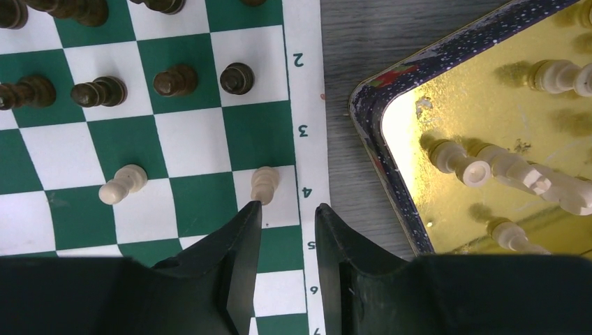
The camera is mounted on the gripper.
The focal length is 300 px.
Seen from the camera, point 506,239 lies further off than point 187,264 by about eleven centimetres.
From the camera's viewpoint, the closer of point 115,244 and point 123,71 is point 123,71.
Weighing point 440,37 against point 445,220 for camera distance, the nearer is point 440,37.
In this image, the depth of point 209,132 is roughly seventeen centimetres.
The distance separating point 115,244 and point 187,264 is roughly fourteen centimetres.
